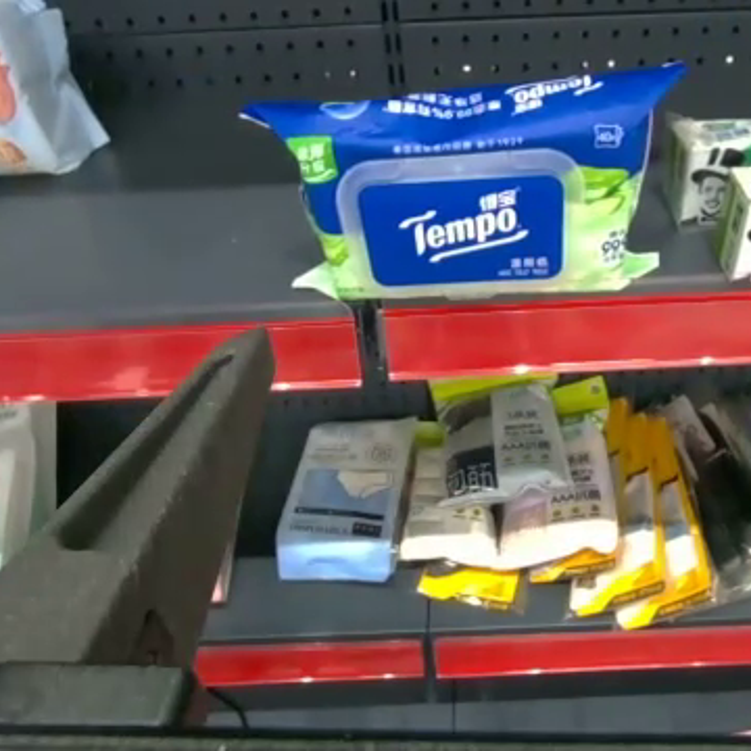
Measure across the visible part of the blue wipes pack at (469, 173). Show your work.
Real span ≈ 9.7 cm
Endpoints: (462, 90), (481, 294)
Span in pixels = √((481 − 462)² + (294 − 90)²) = 205 px
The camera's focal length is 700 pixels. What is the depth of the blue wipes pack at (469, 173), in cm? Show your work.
Distance from the camera = focal length × real span ÷ span in pixels = 700 × 9.7 ÷ 205 = 33.1 cm
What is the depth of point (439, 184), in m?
0.317
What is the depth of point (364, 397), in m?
0.813
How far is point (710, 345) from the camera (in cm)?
37.2
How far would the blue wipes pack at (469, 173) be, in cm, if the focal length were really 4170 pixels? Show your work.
Distance from the camera = focal length × real span ÷ span in pixels = 4170 × 9.7 ÷ 205 = 197.3 cm
